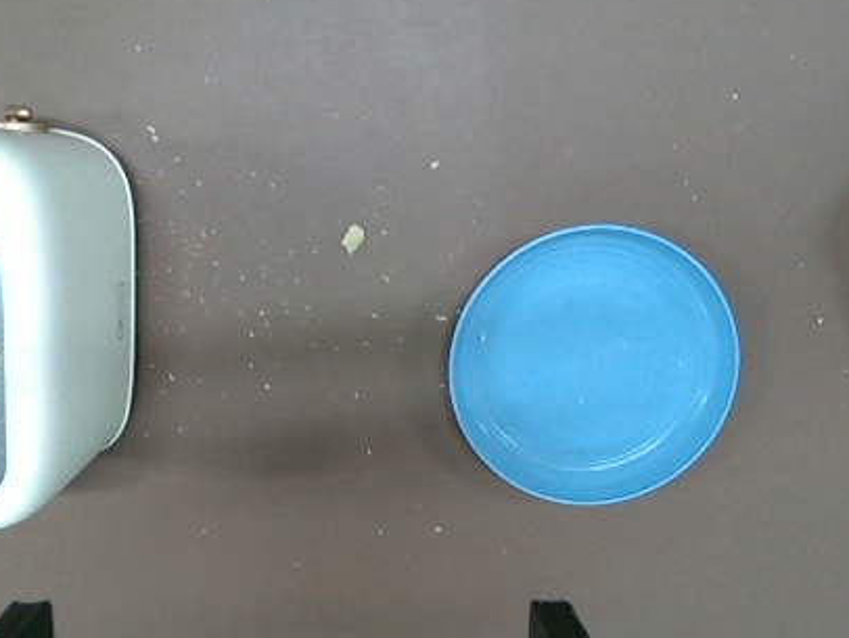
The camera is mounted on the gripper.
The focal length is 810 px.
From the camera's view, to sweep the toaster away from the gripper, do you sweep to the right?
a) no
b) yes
a

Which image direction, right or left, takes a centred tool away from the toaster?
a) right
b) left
a

